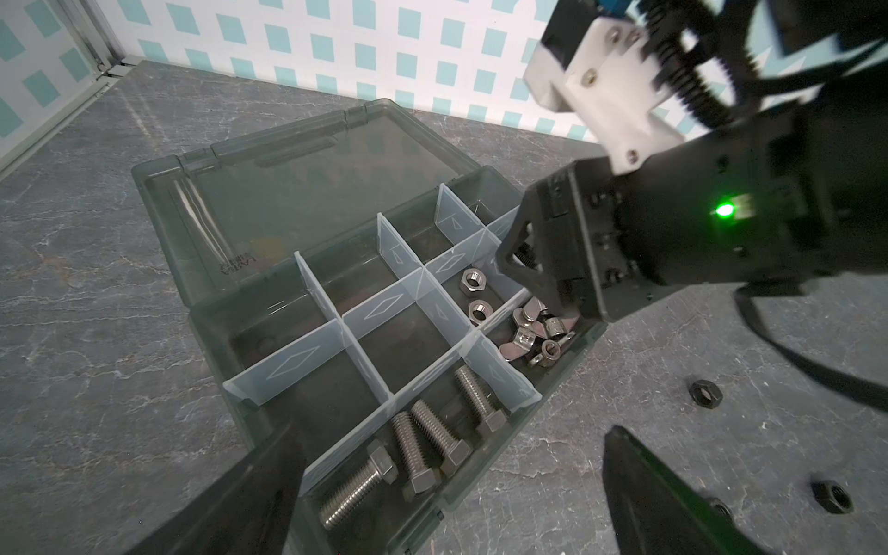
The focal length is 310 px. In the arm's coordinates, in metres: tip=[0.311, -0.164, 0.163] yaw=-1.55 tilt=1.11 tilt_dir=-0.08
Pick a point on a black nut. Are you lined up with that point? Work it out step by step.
Black nut: at (707, 396)
Going straight down, the gripper lands at: (407, 482)
Gap right in the picture ≈ 0.274 m
Gap up in the picture ≈ 0.063 m
Picture right, in the arm's axes = (cos(yaw), sin(yaw)) = (cos(-1.55), sin(-1.55)) = (0.021, -1.000)
Picture up, in the arm's axes = (-sin(yaw), cos(yaw)) = (1.000, 0.021)
Move = gap right × picture right + gap up × picture up = 0.274 × (0.021, -1.000) + 0.063 × (1.000, 0.021) = (0.069, -0.273) m
Goal = tip + move = (0.311, -0.164) + (0.069, -0.273) = (0.380, -0.437) m
Distance to move = √(0.069² + (-0.273)²) = 0.282 m
Lined up (within 0.02 m)? 0.282 ≥ 0.02, so no
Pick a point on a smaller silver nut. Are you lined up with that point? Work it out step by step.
Smaller silver nut: at (473, 282)
Going straight down, the gripper lands at: (407, 482)
Gap right in the picture ≈ 0.056 m
Gap up in the picture ≈ 0.160 m
Picture right, in the arm's axes = (cos(yaw), sin(yaw)) = (cos(-1.55), sin(-1.55)) = (0.021, -1.000)
Picture up, in the arm's axes = (-sin(yaw), cos(yaw)) = (1.000, 0.021)
Move = gap right × picture right + gap up × picture up = 0.056 × (0.021, -1.000) + 0.160 × (1.000, 0.021) = (0.161, -0.053) m
Goal = tip + move = (0.311, -0.164) + (0.161, -0.053) = (0.472, -0.217) m
Distance to move = √(0.161² + (-0.053)²) = 0.169 m
Lined up (within 0.02 m)? 0.169 ≥ 0.02, so no
